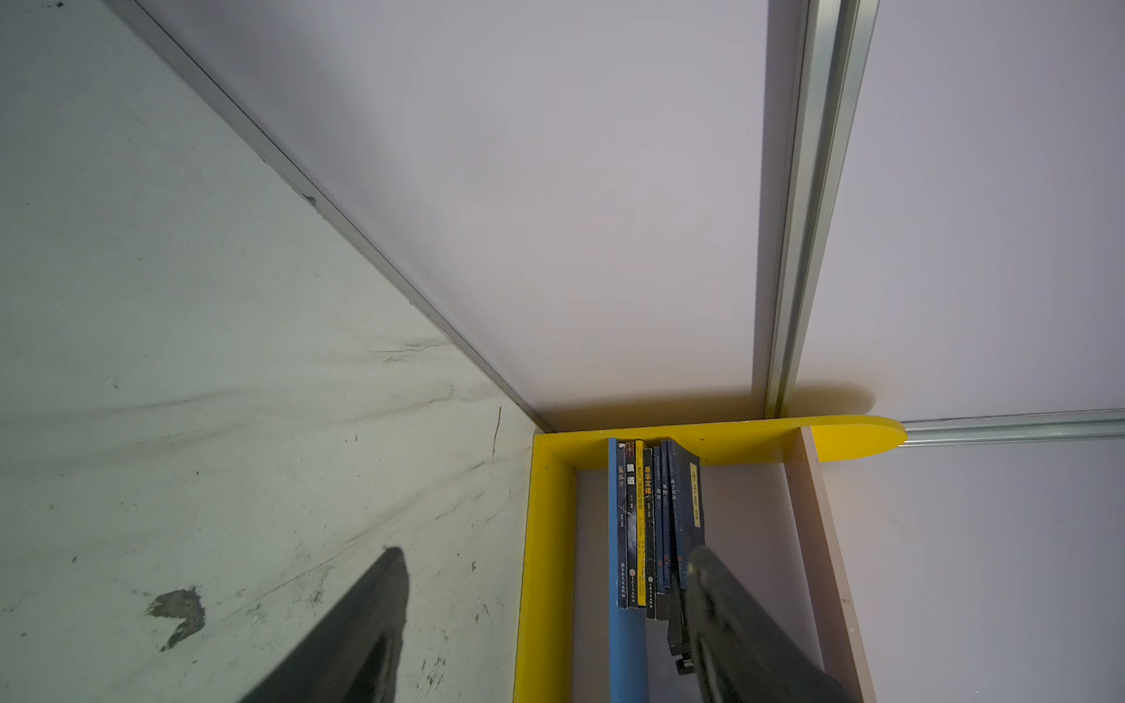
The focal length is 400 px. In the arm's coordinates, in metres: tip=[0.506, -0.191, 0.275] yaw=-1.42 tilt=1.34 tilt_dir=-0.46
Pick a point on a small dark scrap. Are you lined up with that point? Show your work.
Small dark scrap: at (177, 604)
Spot straight below the gripper: (23, 570)
Offset right in the picture ≈ 0.065 m
Offset up in the picture ≈ -0.017 m
Picture right, in the arm's axes = (cos(yaw), sin(yaw)) = (cos(-1.42), sin(-1.42)) = (0.150, -0.989)
Picture up, in the arm's axes = (-sin(yaw), cos(yaw)) = (0.989, 0.150)
Move = offset right · picture right + offset up · picture up = 0.065 · (0.150, -0.989) + (-0.017) · (0.989, 0.150) = (-0.007, -0.067) m
New position = tip + move = (0.506, -0.191) + (-0.007, -0.067) = (0.499, -0.258) m
Length of the move = √((-0.007)² + (-0.067)²) = 0.067 m
Lined up (within 0.02 m)? 0.067 ≥ 0.02, so no
